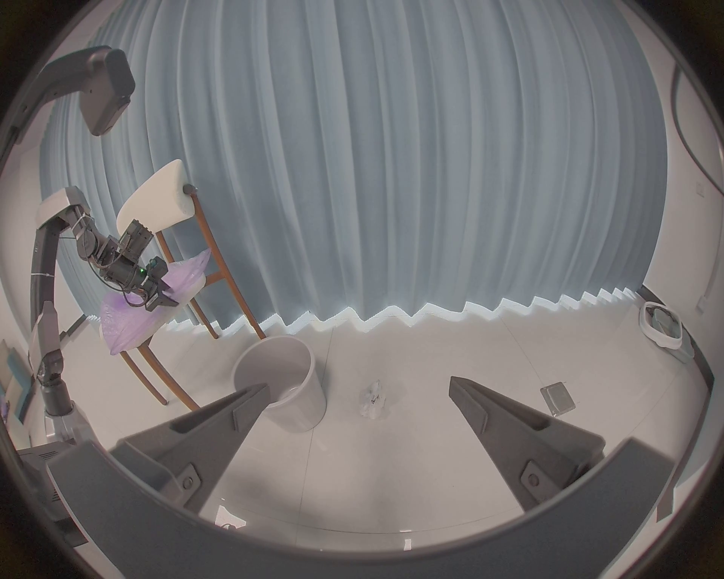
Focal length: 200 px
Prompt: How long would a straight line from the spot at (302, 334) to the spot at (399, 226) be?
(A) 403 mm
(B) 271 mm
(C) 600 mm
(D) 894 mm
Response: (C)

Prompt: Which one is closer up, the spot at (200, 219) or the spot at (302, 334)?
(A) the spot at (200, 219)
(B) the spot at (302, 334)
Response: (A)

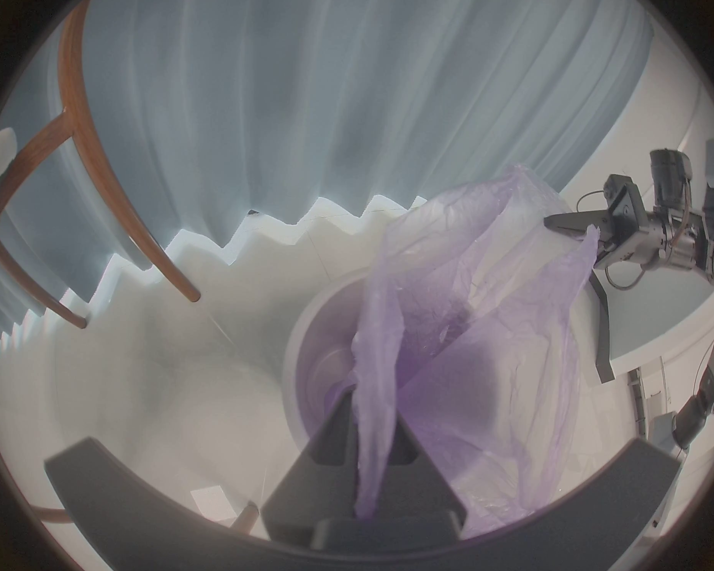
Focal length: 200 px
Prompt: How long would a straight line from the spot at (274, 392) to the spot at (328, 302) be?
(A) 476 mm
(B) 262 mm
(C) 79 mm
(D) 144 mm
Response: (B)

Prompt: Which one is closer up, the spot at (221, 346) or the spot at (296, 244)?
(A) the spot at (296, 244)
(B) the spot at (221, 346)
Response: (B)

